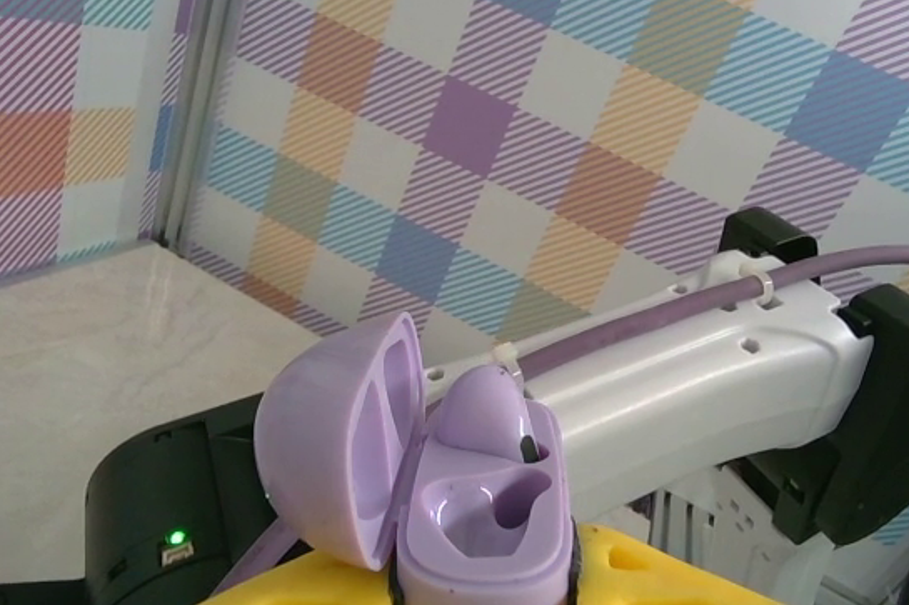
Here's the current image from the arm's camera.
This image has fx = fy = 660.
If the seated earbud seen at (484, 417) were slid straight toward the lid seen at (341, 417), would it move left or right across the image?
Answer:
Left
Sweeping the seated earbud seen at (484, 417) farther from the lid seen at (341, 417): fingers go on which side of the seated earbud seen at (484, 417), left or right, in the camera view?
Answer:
Left
